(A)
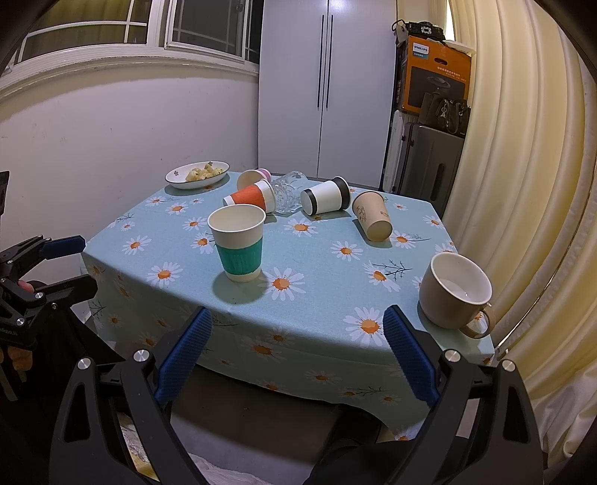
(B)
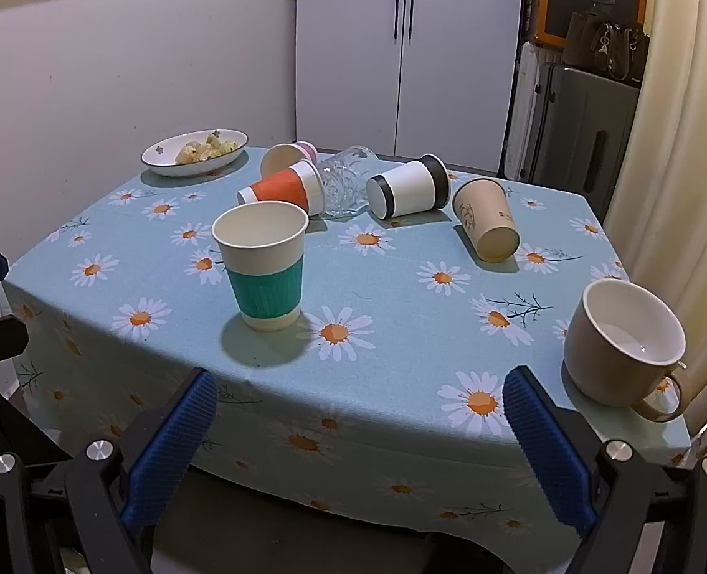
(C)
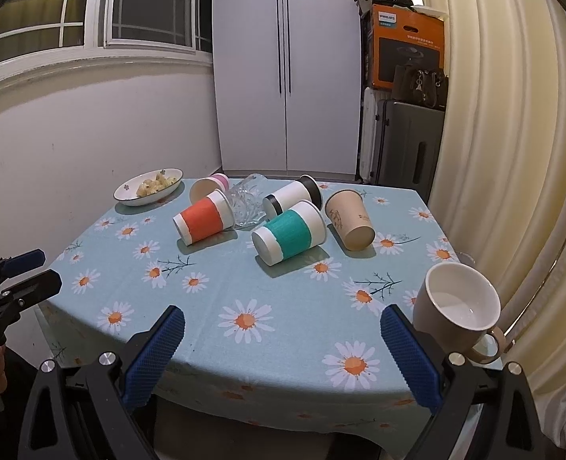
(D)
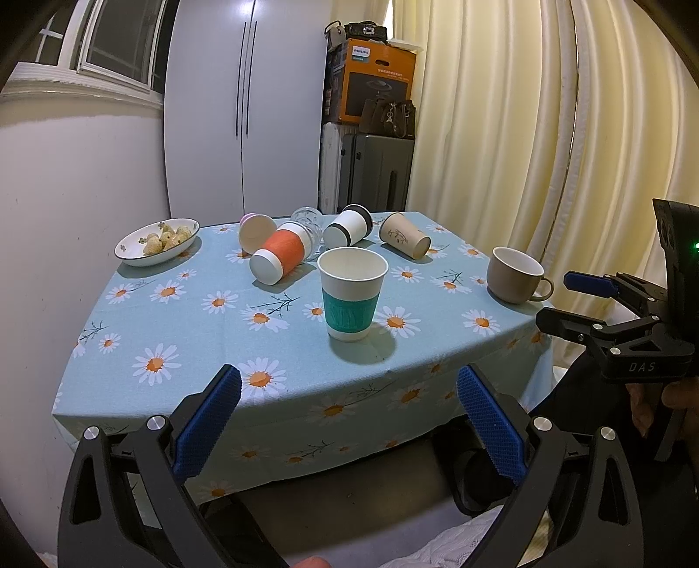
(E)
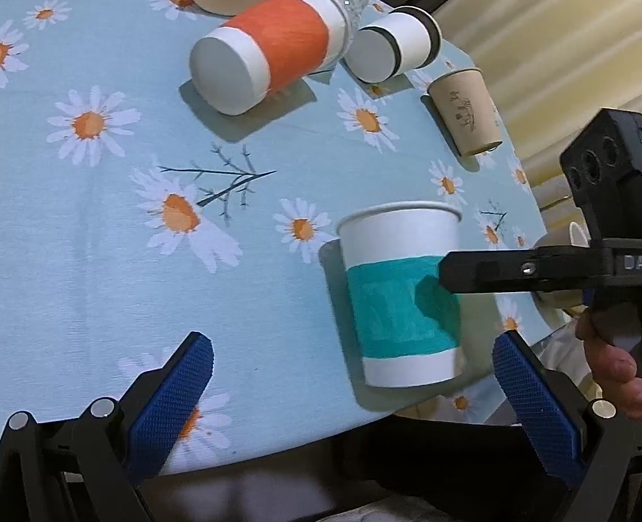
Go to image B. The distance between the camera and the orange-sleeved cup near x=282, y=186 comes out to 0.422 m.
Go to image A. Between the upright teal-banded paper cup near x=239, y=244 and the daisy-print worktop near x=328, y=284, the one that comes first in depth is the upright teal-banded paper cup.
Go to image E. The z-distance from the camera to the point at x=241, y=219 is 0.191 m.
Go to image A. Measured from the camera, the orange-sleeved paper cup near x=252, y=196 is 0.423 m away.
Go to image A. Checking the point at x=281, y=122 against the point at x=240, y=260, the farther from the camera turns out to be the point at x=281, y=122.
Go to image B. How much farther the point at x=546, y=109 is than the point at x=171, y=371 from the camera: 0.777 m.
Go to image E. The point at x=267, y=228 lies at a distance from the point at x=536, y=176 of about 0.941 m.
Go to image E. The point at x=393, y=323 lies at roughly 0.166 m from the camera.
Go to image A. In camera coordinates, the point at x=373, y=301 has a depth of 0.295 m.
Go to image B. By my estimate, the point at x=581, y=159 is 1.051 m from the camera.
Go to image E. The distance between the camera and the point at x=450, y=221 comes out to 0.172 m.
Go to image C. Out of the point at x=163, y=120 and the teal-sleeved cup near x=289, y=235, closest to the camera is the teal-sleeved cup near x=289, y=235.
